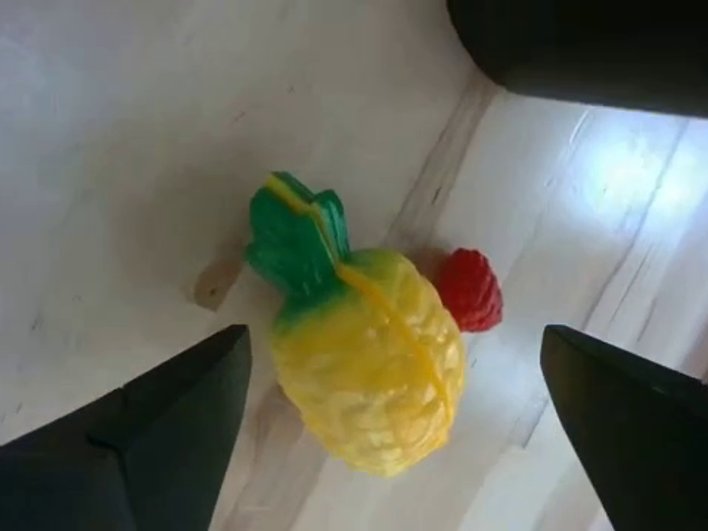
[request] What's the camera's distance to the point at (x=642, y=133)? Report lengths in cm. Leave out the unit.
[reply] 20.0
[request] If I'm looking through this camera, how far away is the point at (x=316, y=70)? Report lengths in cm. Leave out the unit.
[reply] 13.3
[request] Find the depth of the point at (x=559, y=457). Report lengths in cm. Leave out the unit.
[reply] 21.9
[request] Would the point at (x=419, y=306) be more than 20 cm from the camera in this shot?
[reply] No.
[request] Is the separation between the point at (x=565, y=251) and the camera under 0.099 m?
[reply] No.
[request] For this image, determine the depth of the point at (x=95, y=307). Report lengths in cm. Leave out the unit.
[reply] 12.2
